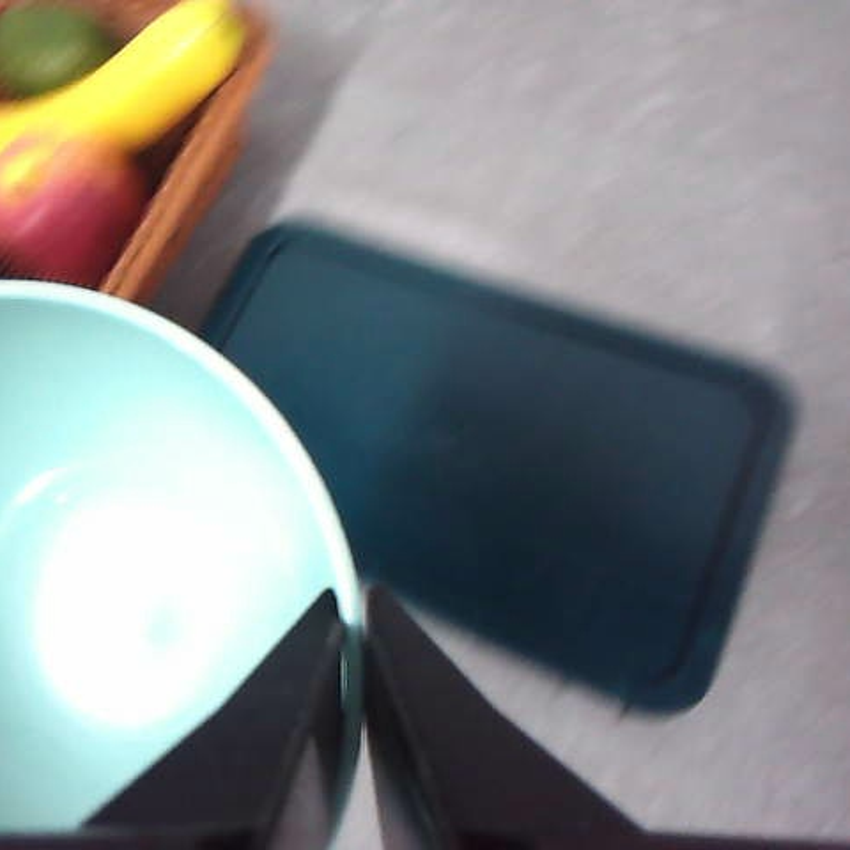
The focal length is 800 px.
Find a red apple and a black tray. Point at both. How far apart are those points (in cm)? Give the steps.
Red apple: pixel (59, 202), depth ~ 35.4 cm
Black tray: pixel (551, 473), depth ~ 35.5 cm
Difference in the image plane ~ 24.9 cm
Depth difference = 35.5 - 35.4 = 0.1 cm
Distance = sqrt(difference in the image plane**2 + depth difference**2) = sqrt(24.9**2 + 0.1**2) = 24.9 cm
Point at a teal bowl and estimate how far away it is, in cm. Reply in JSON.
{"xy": [55, 526], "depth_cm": 17.1}
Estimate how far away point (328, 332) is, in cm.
39.5
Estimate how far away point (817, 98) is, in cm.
40.7
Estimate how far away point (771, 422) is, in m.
0.35
